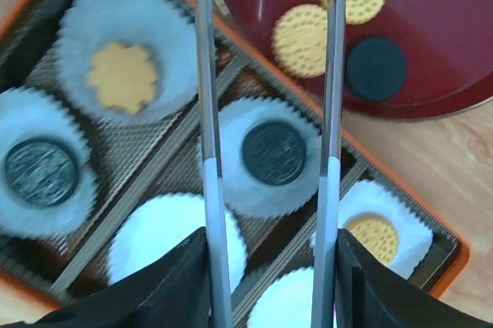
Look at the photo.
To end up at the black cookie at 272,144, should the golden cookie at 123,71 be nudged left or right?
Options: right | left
right
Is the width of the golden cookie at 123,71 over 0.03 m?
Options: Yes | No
Yes
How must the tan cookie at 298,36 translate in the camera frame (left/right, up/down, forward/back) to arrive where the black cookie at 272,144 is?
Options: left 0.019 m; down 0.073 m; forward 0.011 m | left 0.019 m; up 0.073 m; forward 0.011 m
left 0.019 m; down 0.073 m; forward 0.011 m
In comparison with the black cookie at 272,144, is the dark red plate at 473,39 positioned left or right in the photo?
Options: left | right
right
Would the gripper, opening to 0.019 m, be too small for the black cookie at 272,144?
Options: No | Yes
Yes
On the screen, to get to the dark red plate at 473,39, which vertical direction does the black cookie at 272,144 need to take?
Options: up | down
up
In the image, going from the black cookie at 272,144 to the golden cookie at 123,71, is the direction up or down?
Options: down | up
up
